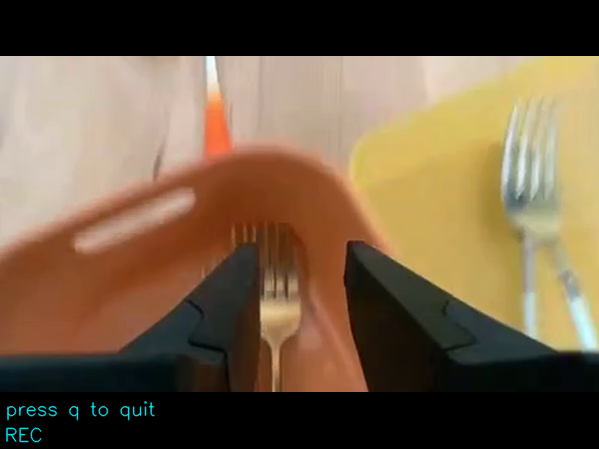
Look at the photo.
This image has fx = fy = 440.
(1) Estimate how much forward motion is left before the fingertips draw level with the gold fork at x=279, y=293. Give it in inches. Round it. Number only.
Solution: 3
